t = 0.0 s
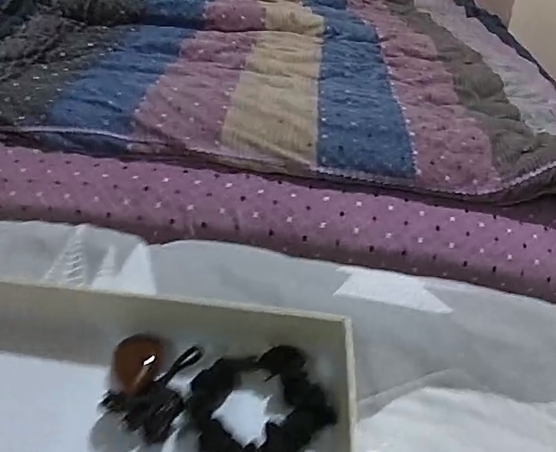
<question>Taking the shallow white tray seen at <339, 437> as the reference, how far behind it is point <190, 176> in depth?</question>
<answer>64.4 cm.</answer>
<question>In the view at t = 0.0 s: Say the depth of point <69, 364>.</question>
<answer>24.4 cm.</answer>
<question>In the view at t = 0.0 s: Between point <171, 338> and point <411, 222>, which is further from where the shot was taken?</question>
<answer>Point <411, 222>.</answer>
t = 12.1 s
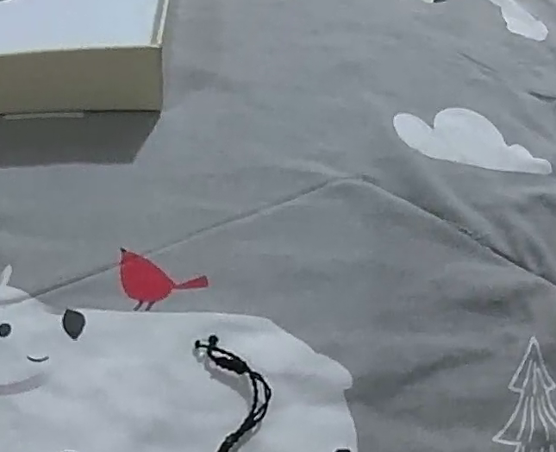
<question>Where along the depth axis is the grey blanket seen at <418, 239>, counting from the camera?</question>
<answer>19.6 cm.</answer>
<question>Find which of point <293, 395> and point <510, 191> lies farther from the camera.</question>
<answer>Point <510, 191>.</answer>
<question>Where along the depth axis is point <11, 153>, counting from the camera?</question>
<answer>19.2 cm.</answer>
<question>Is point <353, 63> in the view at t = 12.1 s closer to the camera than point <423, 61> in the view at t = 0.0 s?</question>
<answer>Yes.</answer>
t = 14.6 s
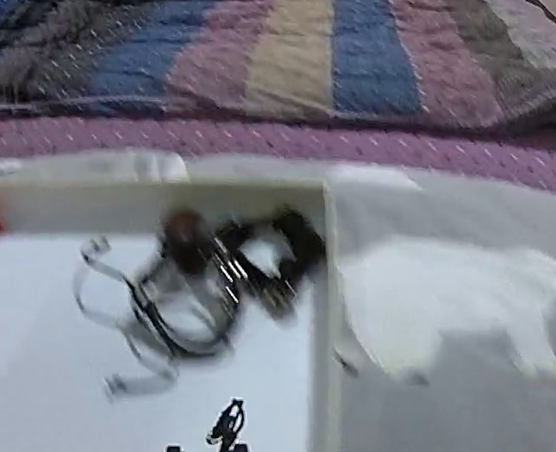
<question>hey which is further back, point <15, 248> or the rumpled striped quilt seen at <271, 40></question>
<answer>The rumpled striped quilt seen at <271, 40>.</answer>
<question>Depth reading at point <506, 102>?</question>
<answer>93.4 cm.</answer>
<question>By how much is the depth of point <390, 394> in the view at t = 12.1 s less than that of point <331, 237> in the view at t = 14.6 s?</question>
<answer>14.9 cm.</answer>
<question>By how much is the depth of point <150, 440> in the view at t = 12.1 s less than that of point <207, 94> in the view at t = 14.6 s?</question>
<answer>84.6 cm.</answer>
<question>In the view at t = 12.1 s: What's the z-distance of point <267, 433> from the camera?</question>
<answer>14.9 cm.</answer>
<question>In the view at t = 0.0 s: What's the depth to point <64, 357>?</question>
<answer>24.5 cm.</answer>
